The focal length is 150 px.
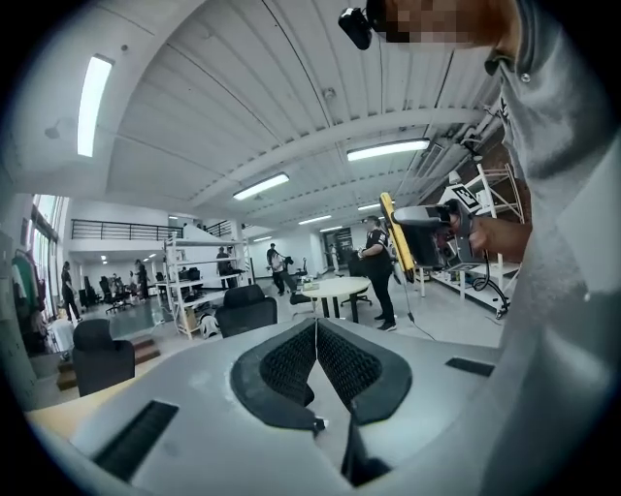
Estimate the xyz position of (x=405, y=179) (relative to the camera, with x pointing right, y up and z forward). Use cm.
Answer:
(233.8, 183.3, 331.8)

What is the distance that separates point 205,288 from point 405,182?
783.1 cm

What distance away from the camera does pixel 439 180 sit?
3.023m

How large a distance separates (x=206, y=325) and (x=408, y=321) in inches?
127.39

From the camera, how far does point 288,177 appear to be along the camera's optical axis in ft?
7.078

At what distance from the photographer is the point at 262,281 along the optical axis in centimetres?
488.3

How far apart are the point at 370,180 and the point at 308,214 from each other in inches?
86.84

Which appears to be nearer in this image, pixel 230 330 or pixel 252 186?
pixel 230 330

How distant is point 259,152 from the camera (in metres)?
1.882

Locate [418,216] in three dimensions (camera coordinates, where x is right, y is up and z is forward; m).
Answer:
(0.155, 0.050, 0.194)

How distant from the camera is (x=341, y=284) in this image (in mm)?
1939

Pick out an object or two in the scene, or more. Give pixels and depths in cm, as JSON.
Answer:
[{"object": "knife", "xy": [396, 232], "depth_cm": 20.6}]

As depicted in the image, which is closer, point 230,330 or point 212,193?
point 230,330

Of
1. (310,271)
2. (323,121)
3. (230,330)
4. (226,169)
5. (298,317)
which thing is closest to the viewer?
(230,330)

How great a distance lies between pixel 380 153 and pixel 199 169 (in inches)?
107.84

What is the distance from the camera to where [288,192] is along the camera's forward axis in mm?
3418

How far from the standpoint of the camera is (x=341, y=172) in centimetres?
287.6

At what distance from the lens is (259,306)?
1.125m
